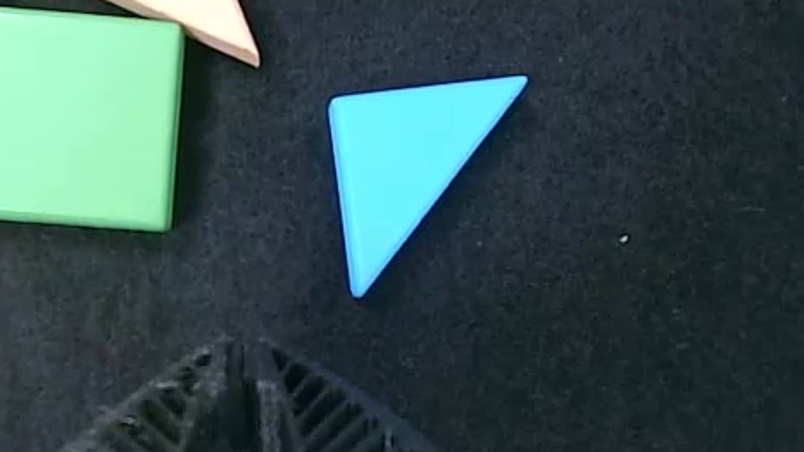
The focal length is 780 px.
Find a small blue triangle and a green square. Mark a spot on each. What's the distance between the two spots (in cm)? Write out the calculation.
Small blue triangle: pixel (404, 140), depth ≈ 13.5 cm
Green square: pixel (71, 118), depth ≈ 13.5 cm
Difference in the image plane ≈ 5.8 cm
Depth difference = 13.5 − 13.5 = 0.0 cm
Total distance = √(difference in the image plane² + depth difference²) = √(5.8² + 0.0²) = 5.8 cm
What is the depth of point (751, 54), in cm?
14.5
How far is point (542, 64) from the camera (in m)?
0.143
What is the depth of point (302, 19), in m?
0.142
